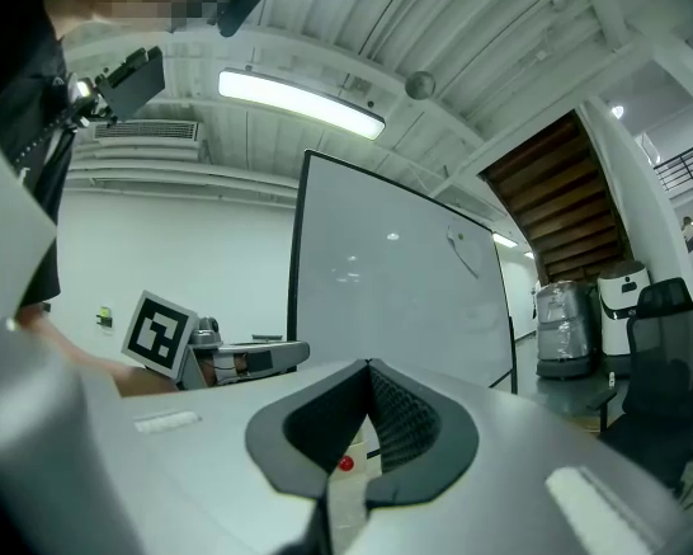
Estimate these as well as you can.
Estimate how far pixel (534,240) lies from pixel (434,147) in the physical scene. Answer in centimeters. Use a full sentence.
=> The real-world distance between pixel (434,147) and pixel (534,240) is approximately 184 cm.
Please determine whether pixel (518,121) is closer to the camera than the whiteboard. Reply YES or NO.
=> NO
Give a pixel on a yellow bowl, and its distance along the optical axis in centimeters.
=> I can't see the yellow bowl here.
